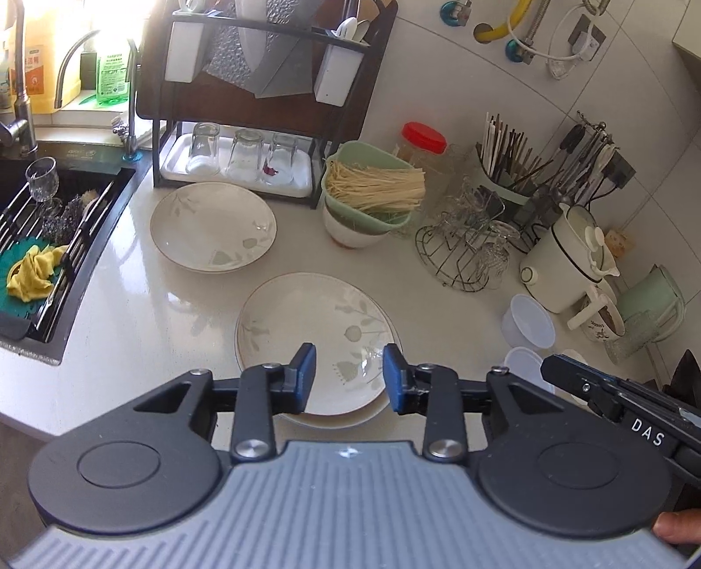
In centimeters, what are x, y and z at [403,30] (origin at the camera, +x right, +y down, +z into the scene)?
(9.6, -44.3, 47.0)

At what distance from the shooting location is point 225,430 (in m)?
0.29

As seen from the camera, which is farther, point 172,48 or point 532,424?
point 172,48

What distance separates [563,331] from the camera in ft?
2.06

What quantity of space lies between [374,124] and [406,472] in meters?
0.66

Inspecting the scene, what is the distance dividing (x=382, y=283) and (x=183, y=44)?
18.33 inches

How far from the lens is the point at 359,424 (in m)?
0.35

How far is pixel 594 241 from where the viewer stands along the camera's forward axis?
55.8 centimetres

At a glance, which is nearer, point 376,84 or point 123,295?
point 123,295

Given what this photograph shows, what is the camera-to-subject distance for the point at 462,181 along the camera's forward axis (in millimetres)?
605

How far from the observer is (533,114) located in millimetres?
609

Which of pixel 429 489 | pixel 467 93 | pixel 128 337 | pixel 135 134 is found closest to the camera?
pixel 429 489

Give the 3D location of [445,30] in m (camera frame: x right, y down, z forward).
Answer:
(0.179, -0.457, 0.471)

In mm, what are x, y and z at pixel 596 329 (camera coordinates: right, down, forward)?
(586, 133, 614)

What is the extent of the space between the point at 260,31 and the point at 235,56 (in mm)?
51

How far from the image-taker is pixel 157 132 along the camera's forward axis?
1.314 feet

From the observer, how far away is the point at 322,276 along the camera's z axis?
1.410ft

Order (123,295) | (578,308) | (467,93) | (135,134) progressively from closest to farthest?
(123,295) → (135,134) → (467,93) → (578,308)

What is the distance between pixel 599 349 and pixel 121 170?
1.13m

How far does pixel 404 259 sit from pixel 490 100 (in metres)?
0.40

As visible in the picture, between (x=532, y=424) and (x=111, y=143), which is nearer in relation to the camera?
(x=532, y=424)

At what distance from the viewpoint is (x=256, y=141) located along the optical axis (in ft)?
1.70

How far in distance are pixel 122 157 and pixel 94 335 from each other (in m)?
0.38
